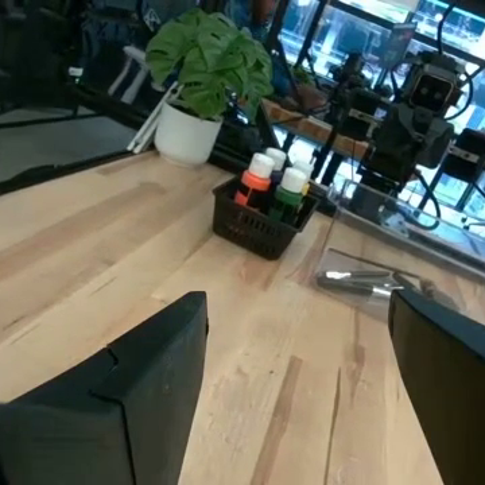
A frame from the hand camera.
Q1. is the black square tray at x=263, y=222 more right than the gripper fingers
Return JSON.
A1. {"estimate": false}

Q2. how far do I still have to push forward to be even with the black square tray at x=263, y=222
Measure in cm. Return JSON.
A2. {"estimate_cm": 37.4}

